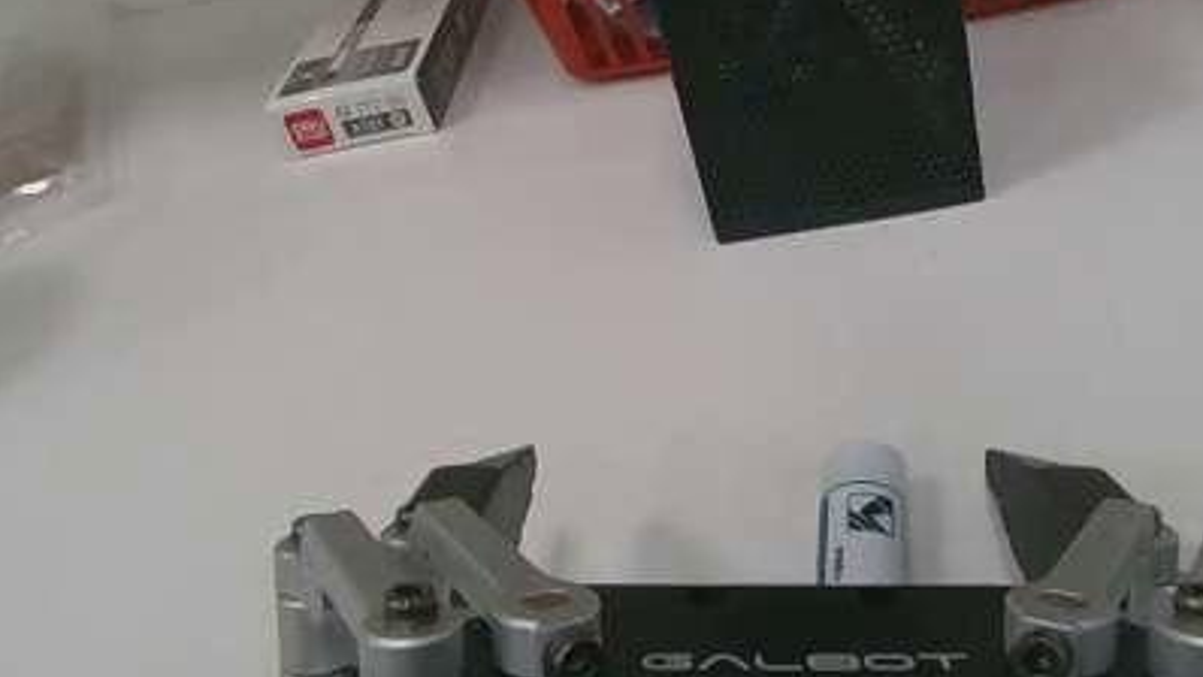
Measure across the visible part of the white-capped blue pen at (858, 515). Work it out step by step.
Physical size: about 1.6 cm
Endpoints: (820, 515), (908, 515)
Size in the image = 908 - 820 = 88 px
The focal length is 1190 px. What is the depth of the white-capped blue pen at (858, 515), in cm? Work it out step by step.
Distance = focal length * physical size / size in the image = 1190 * 1.6 / 88 = 21.6 cm
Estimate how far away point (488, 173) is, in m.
0.376
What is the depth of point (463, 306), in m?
0.318
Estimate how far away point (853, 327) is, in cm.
27.3
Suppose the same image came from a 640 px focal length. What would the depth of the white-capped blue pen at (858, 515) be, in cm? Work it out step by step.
Distance = focal length * physical size / size in the image = 640 * 1.6 / 88 = 11.6 cm
